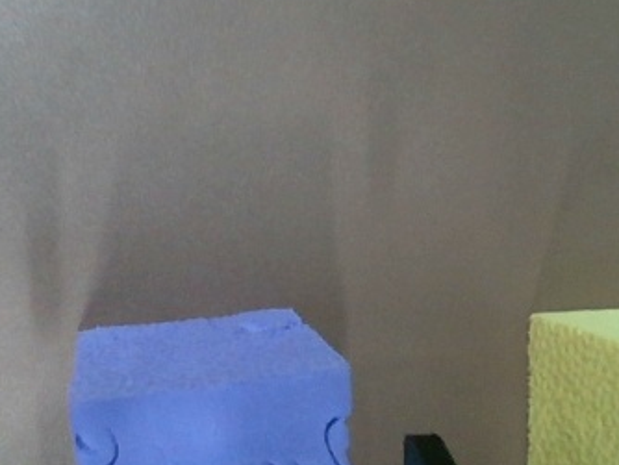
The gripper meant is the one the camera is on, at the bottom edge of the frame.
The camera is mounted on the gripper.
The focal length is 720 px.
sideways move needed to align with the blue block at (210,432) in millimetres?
The lateral move that lines the hand up with the blue block at (210,432) is 5 mm right.
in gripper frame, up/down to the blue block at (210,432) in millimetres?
To bring the jaws onto the blue block at (210,432) vertically in the wrist view, the gripper should travel 16 mm up.
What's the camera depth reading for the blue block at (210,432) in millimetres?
Measured from the camera, the blue block at (210,432) is 137 mm away.
